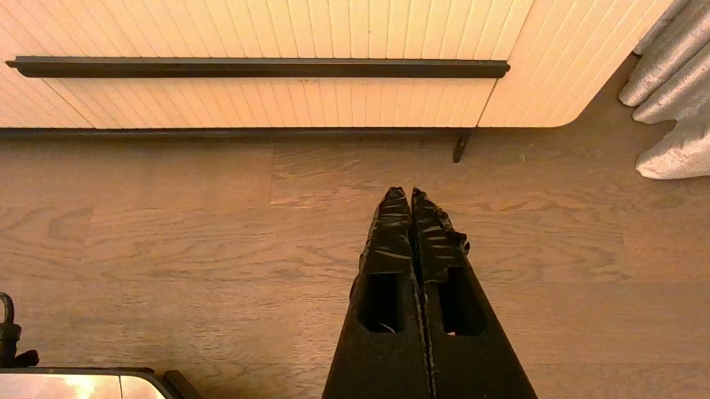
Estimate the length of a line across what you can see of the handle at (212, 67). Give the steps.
Physical size ≈ 60.3 cm
Endpoints: (9, 66), (508, 70)
Size in pixels = √((508 − 9)² + (70 − 66)²) = 499 px
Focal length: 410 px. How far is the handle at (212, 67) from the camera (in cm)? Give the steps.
Distance from the camera = focal length × physical size ÷ size in pixels = 410 × 60.3 ÷ 499 = 49.5 cm
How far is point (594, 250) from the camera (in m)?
0.71
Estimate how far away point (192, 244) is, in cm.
71.8
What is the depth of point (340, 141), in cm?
77.8
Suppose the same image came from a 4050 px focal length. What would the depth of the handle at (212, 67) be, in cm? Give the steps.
Distance from the camera = focal length × physical size ÷ size in pixels = 4050 × 60.3 ÷ 499 = 489.4 cm
